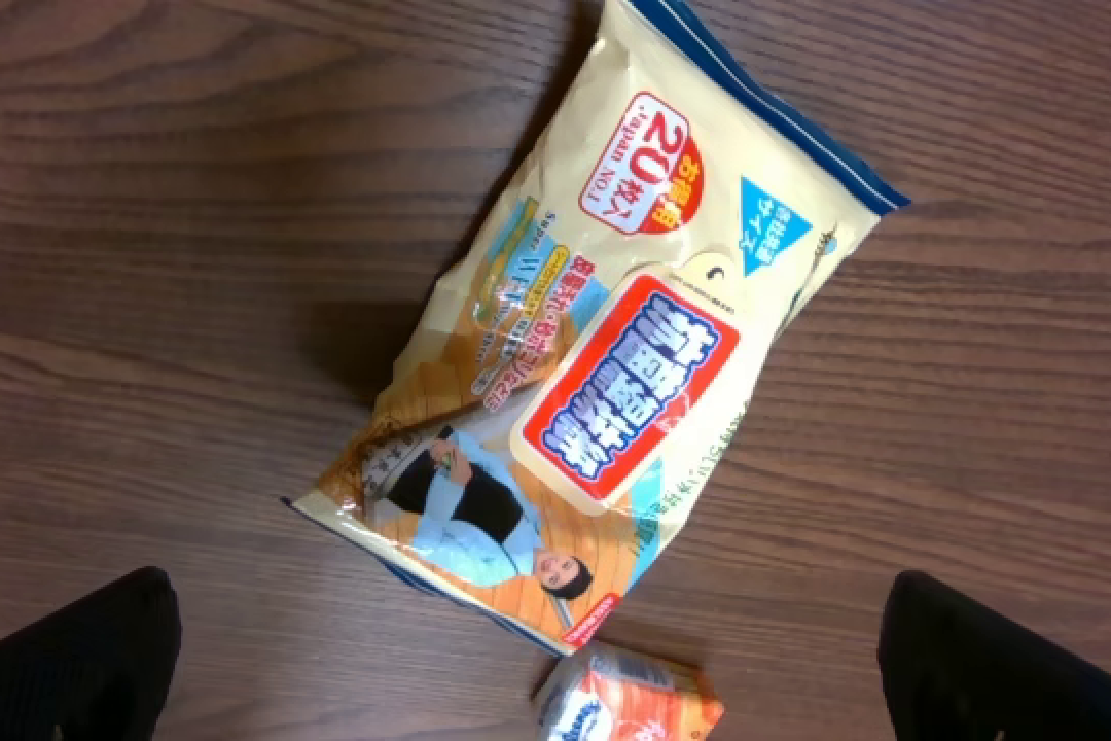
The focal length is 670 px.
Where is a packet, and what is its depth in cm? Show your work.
Position in the image: (688, 206)
Opposite edges: (435, 593), (763, 91)
Apparent size = sqrt((763 - 435)^2 + (593 - 91)^2) = 600 px
Real size: about 19.8 cm
Distance from the camera = focal length * real size / apparent size = 670 * 19.8 / 600 = 22.1 cm
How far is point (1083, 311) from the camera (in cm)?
28.0
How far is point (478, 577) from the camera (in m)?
0.23
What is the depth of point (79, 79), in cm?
21.3
